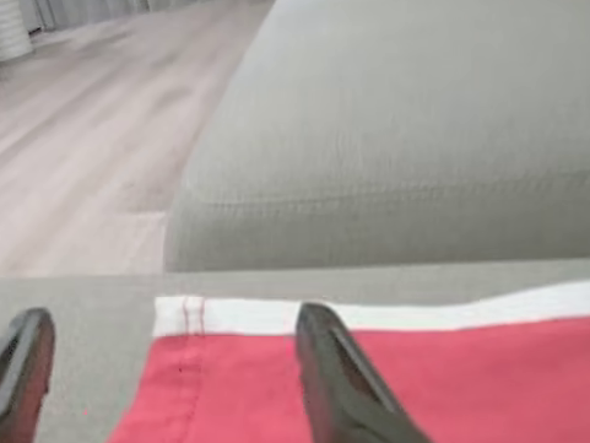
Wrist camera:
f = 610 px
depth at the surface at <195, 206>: 48.9 cm
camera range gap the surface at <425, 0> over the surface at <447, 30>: 11.6 cm
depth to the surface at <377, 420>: 8.0 cm
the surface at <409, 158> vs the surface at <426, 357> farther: the surface at <409, 158>
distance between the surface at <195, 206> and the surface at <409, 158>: 16.4 cm
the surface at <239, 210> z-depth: 47.1 cm
